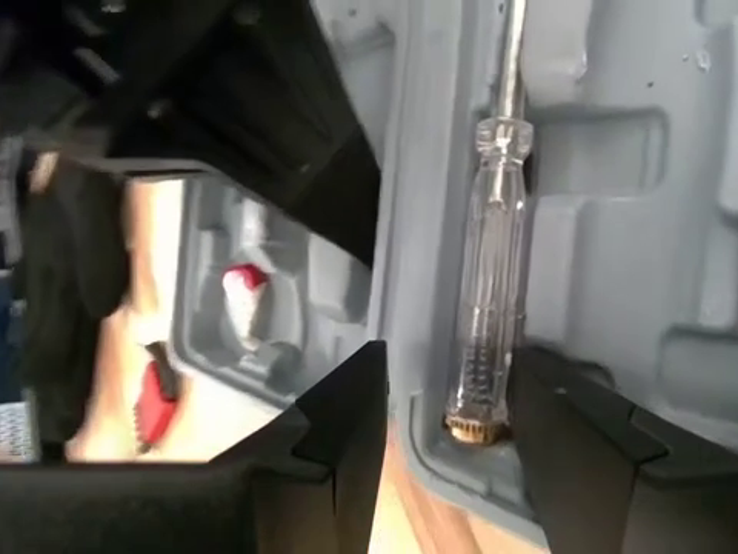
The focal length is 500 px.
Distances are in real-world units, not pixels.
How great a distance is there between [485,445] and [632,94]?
7.6cm

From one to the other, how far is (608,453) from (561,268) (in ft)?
0.147

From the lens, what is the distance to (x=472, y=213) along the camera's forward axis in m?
0.104

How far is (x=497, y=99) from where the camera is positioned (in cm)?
10.0

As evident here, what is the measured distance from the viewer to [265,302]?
7.03 inches

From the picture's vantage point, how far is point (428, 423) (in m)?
0.107

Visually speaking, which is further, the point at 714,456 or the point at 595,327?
the point at 595,327

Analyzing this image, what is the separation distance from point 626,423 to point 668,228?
3.9 cm

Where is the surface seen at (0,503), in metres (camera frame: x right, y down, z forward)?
(-0.026, 0.016, 0.036)

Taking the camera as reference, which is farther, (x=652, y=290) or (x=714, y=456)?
(x=652, y=290)

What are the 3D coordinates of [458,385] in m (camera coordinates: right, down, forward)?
(0.019, 0.023, 0.105)

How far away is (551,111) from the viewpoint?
3.87 inches

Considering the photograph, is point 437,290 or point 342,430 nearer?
point 342,430

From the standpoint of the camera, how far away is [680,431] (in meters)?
0.063

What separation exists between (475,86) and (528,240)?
0.110 feet

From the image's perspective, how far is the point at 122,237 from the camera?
26.3cm

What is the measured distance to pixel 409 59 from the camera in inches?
4.31

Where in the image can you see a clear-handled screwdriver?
(483, 277)
